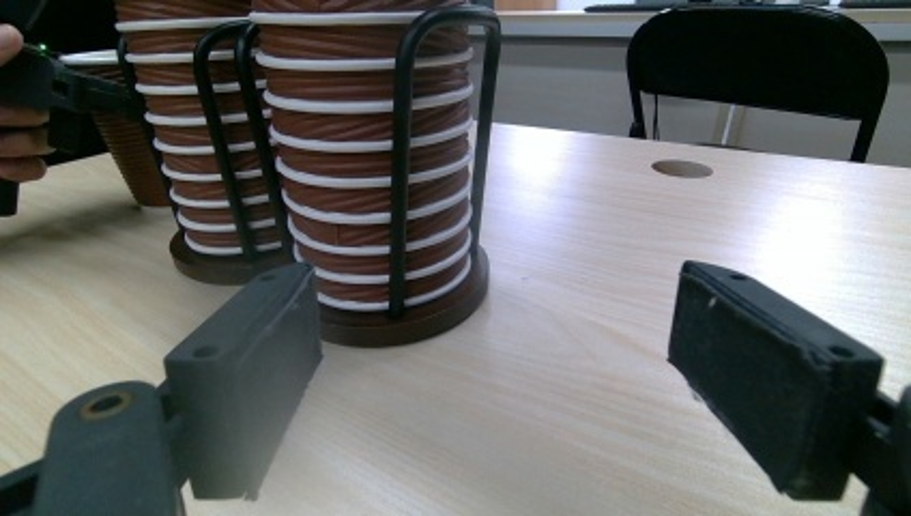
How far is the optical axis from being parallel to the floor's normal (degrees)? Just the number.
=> 61
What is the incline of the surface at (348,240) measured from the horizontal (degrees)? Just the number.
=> 81
